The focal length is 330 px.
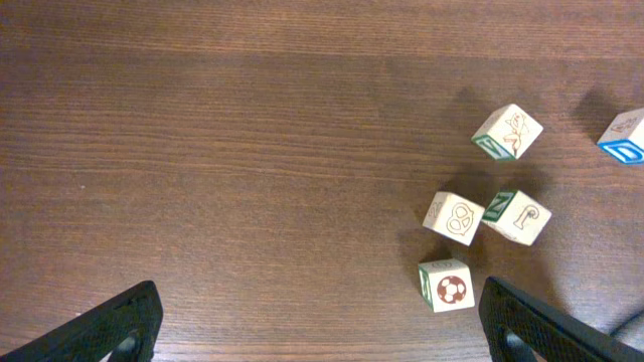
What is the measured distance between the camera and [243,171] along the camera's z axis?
0.904 ft

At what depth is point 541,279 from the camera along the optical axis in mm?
268

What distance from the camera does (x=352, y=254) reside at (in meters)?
0.272

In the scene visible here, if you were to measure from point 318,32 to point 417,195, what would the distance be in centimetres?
16.1

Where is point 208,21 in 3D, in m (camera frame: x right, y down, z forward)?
(-0.098, -0.139, 0.280)

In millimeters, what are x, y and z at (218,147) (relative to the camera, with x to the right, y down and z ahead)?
(-88, -30, 276)

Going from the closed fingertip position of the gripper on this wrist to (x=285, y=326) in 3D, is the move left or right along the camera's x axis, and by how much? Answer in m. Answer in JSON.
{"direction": "left", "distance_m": 0.030}

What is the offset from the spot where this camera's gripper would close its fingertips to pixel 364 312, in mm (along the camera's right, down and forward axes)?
(36, 74, 175)

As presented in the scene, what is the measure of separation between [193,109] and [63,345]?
24.4 cm

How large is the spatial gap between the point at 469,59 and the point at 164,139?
26.7 centimetres

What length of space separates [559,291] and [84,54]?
1.482 feet

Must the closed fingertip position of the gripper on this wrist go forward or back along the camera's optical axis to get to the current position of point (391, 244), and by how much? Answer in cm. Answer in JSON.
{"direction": "forward", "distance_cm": 17.6}

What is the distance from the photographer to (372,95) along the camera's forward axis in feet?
0.902

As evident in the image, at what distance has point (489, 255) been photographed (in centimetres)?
26.9

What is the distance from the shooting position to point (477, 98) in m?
0.273

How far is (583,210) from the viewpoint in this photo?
0.882 feet

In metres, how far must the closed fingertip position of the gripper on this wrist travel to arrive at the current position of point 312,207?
0.179

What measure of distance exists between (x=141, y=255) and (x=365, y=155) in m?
0.208

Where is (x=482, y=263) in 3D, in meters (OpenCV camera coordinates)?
(0.132, 0.068, 0.269)

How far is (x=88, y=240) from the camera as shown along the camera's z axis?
0.906 ft

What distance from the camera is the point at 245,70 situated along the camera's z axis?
27.8 centimetres

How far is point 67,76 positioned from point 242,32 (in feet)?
0.514
